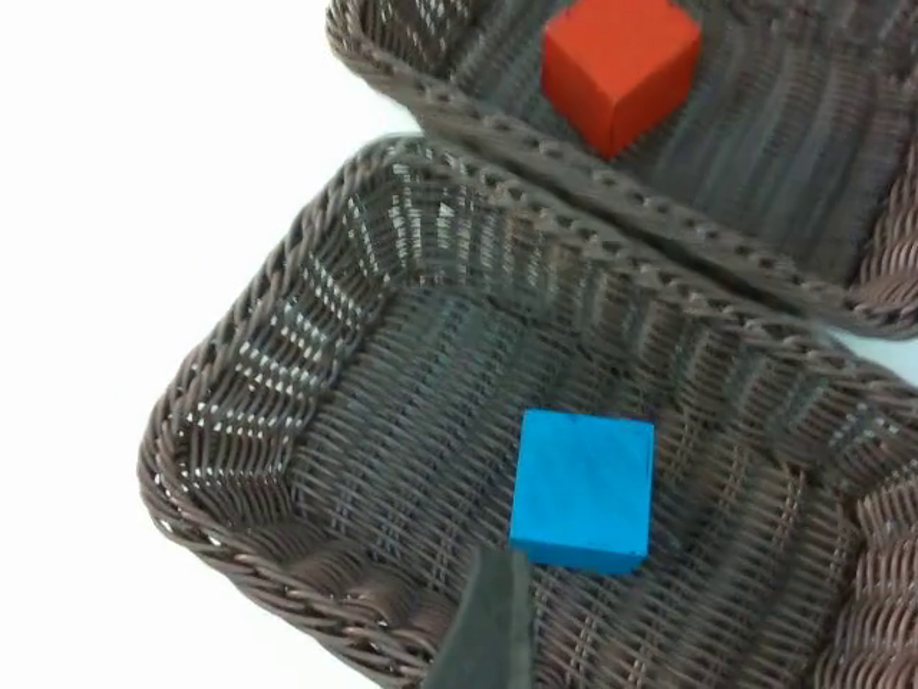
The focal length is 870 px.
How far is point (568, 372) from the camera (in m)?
0.385
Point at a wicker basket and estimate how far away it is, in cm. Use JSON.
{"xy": [330, 448], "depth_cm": 37.8}
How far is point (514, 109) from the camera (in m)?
0.423
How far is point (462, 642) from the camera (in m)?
0.090
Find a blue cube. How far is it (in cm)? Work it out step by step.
Pixel: (584, 467)
Edges: (575, 568), (592, 416)
Size in pixels = sqrt((592 - 575)^2 + (568 - 416)^2) = 153 px
Actual size: about 6.1 cm
Depth = focal length * actual size / size in pixels = 870 * 6.1 / 153 = 34.7 cm
